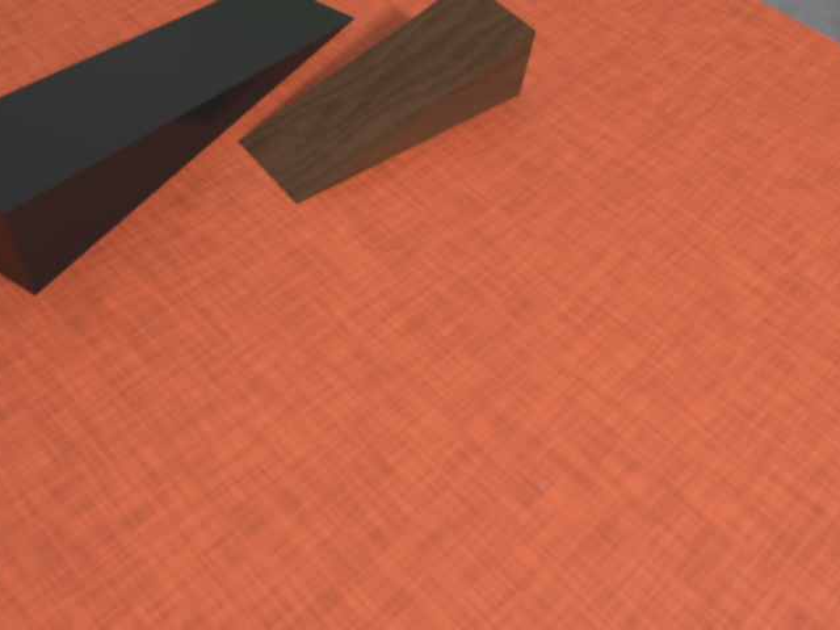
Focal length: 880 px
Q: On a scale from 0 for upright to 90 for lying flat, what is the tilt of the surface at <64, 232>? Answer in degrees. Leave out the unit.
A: 0
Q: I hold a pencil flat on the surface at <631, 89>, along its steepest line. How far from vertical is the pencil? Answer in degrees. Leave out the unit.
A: 90
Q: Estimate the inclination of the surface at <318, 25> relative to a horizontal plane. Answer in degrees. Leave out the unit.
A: 12
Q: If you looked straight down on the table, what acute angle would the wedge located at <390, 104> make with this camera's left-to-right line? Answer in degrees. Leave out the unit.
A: 39
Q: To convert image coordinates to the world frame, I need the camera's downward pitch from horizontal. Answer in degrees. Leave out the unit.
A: 53
